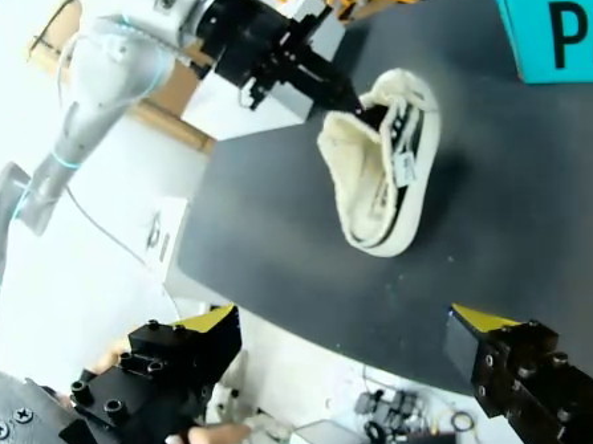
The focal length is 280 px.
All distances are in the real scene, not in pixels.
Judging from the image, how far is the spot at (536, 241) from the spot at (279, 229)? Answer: Close to 37.8 cm.
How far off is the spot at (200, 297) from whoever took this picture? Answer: Estimated at 132.0 cm.
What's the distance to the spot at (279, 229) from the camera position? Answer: Depth: 47.3 cm.
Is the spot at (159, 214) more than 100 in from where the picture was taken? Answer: Nope.
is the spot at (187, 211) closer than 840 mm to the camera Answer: Nope.
